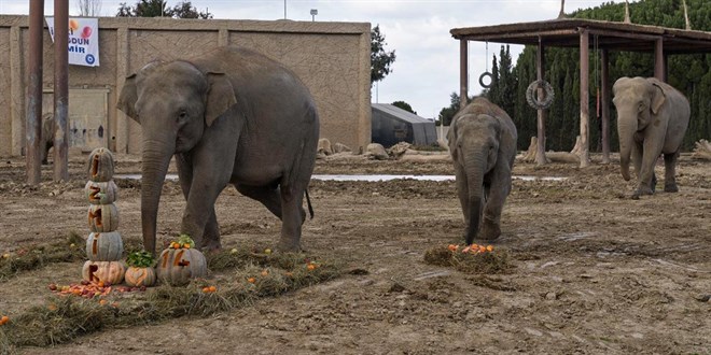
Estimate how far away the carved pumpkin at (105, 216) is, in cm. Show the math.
Edges: (87, 218), (119, 218)
Actual size ≈ 24.0 cm
Size in the image = 119 - 87 = 32 px
Focal length ≈ 1090 px
Distance = focal length · actual size / size in the image = 1090 · 24.0 / 32 = 817.5 cm
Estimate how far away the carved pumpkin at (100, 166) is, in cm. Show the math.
Edges: (101, 147), (101, 182)
Actual size ≈ 26.5 cm
Size in the image = 182 - 147 = 35 px
Distance = focal length · actual size / size in the image = 1090 · 26.5 / 35 = 825.3 cm
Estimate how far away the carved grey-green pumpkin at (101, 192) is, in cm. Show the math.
Edges: (85, 193), (117, 193)
Actual size ≈ 24.5 cm
Size in the image = 117 - 85 = 32 px
Distance = focal length · actual size / size in the image = 1090 · 24.5 / 32 = 834.5 cm
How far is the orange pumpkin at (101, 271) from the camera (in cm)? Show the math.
Edges: (81, 272), (125, 272)
Actual size ≈ 31.9 cm
Size in the image = 125 - 81 = 44 px
Distance = focal length · actual size / size in the image = 1090 · 31.9 / 44 = 790.2 cm
